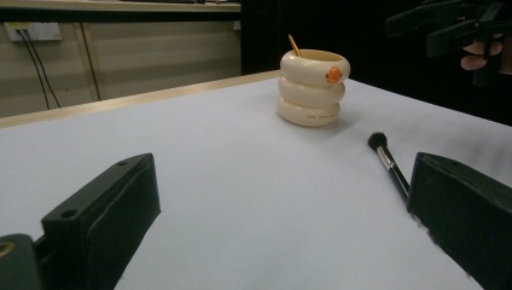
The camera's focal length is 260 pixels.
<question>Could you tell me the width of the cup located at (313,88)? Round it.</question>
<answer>Probably around 10cm.</answer>
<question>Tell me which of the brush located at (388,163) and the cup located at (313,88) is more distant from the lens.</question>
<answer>It's the cup.</answer>
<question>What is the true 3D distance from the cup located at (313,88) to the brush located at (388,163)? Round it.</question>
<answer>It comes to 14cm.</answer>
